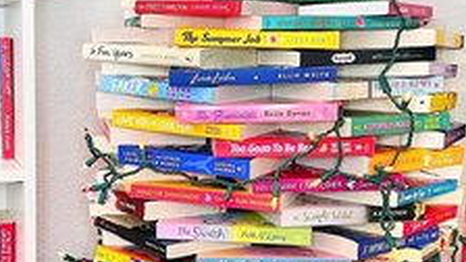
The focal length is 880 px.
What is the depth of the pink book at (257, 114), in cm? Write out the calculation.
Endpoints: (174, 115), (338, 112)
Physical size ≈ 22.8 cm
Apparent size = √((338 - 174)² + (115 - 112)²) = 164 px
Depth = focal length · physical size / apparent size = 880 · 22.8 / 164 = 122.3 cm
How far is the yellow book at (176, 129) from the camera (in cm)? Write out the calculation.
Endpoints: (110, 113), (264, 132)
Physical size ≈ 22.7 cm
Apparent size = √((264 - 110)² + (132 - 113)²) = 155 px
Depth = focal length · physical size / apparent size = 880 · 22.7 / 155 = 128.9 cm
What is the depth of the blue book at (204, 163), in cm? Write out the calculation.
Endpoints: (115, 153), (274, 169)
Physical size ≈ 22.9 cm
Apparent size = √((274 - 115)² + (169 - 153)²) = 160 px
Depth = focal length · physical size / apparent size = 880 · 22.9 / 160 = 126.0 cm
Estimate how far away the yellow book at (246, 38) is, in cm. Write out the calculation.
Endpoints: (172, 38), (340, 38)
Physical size ≈ 23.5 cm
Apparent size = 340 - 172 = 168 px
Depth = focal length · physical size / apparent size = 880 · 23.5 / 168 = 123.1 cm
